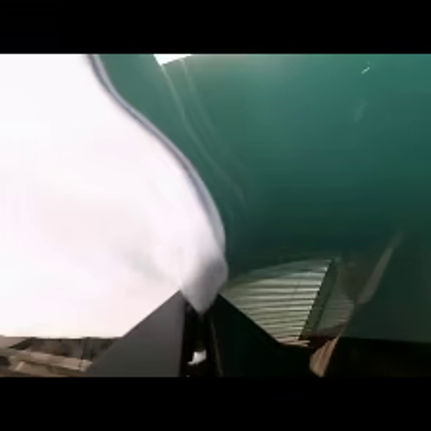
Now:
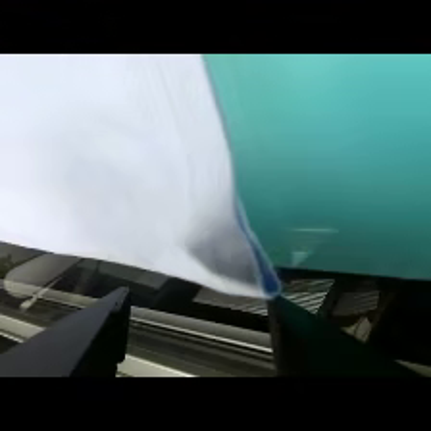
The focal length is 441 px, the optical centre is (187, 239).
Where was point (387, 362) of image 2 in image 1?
on the gripper
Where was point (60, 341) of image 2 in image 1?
on the gripper
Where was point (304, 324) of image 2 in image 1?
on the gripper
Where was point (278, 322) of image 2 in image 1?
on the gripper
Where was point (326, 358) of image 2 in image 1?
on the gripper
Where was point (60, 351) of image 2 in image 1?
on the gripper
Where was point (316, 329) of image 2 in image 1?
on the gripper
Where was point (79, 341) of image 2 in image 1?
on the gripper
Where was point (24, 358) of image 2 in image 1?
on the gripper
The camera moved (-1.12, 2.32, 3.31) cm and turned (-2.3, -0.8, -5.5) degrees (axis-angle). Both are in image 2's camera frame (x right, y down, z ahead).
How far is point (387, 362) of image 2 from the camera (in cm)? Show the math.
In image 1: it moves with the camera, so can't triangulate
Depth ≈ 10.8 cm
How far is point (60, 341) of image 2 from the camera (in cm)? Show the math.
In image 1: it moves with the camera, so can't triangulate
Depth ≈ 11.4 cm
